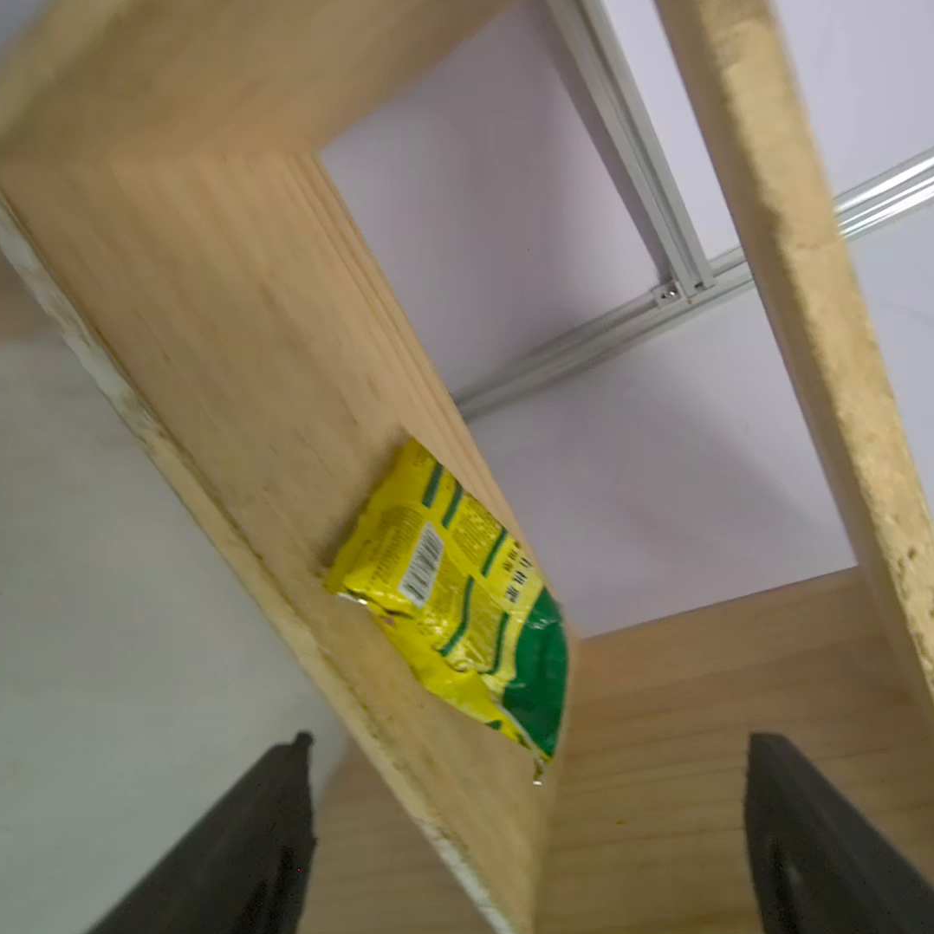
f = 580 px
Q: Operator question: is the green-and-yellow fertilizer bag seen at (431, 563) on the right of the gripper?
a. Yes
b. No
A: b.
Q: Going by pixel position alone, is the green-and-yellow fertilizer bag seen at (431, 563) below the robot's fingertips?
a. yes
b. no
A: b.
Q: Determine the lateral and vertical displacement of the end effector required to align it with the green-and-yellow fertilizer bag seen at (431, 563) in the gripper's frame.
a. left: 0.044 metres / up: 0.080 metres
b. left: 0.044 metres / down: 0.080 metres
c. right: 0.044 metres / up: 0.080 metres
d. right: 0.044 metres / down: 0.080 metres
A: b.
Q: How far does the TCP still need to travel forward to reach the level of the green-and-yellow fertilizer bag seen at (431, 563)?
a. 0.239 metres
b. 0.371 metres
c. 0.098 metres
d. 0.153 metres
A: d.
